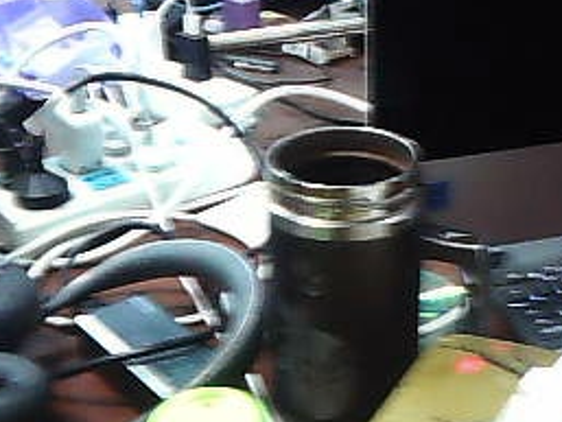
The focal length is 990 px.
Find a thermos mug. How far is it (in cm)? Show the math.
Pixel: (344, 289)
Endpoints: (267, 285), (418, 289)
Size in pixels = √((418 - 267)² + (289 - 285)²) = 151 px
Real size ≈ 7.6 cm
Distance from the camera = focal length · real size / size in pixels = 990 · 7.6 / 151 = 49.8 cm
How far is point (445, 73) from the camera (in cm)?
51.9
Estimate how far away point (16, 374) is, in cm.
51.6
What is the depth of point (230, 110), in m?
0.886
